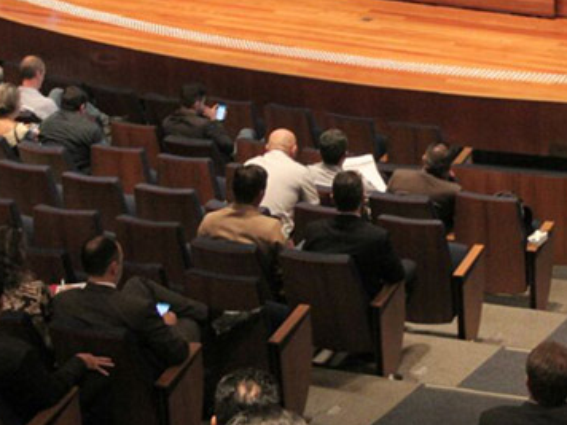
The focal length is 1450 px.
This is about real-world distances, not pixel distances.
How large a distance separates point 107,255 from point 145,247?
905mm

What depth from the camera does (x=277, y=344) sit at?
4.55m

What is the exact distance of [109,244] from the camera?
4385mm

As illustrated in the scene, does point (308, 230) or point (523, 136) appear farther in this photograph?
point (523, 136)

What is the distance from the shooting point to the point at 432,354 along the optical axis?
210 inches

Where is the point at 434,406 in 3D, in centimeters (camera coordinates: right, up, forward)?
(49, -63, 473)

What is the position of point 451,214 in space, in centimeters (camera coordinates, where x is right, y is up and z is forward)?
(69, -1, 594)

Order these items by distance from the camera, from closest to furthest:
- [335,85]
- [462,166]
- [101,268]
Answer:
[101,268] < [462,166] < [335,85]

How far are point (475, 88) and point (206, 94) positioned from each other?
1472 millimetres

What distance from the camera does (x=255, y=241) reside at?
5.24 meters

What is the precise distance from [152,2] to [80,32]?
0.74 meters

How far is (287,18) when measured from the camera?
9.18 m

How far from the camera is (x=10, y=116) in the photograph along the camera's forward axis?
269 inches

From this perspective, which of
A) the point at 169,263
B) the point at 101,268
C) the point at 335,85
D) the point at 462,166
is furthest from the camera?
the point at 335,85

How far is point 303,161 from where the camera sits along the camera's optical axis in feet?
22.0

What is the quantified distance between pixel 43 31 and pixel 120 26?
1.57 ft

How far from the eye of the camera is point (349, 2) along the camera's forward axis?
9403mm

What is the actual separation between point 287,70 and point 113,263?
12.7ft

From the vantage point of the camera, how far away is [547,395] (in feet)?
11.6

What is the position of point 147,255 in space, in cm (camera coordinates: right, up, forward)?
(-49, -15, 532)

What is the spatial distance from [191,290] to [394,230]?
0.87 m

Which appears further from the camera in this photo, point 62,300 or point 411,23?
point 411,23
